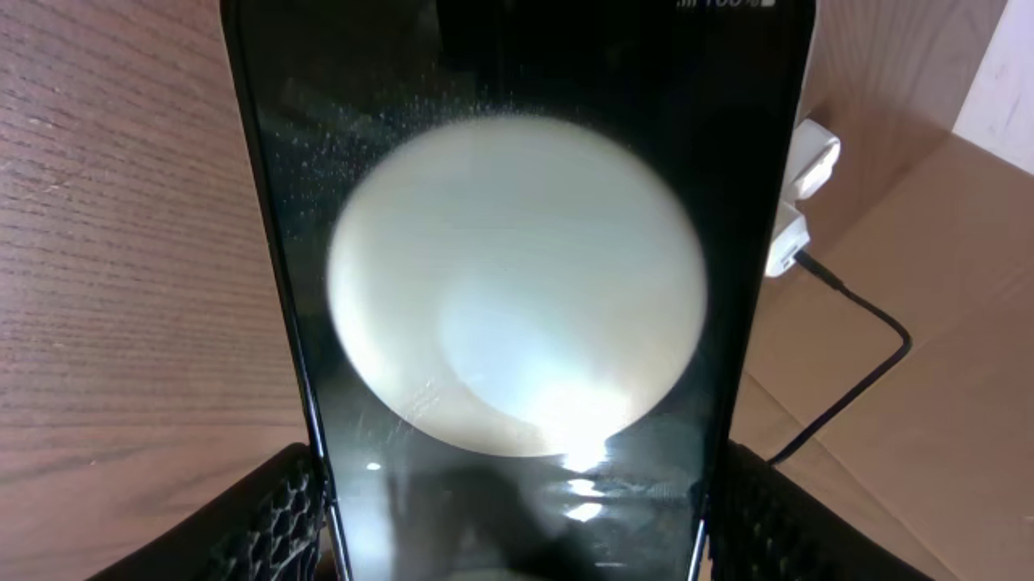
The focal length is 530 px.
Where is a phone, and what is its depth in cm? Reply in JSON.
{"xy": [672, 73], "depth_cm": 6.4}
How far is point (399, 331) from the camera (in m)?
0.080
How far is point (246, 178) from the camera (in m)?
0.158
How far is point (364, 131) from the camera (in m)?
0.068
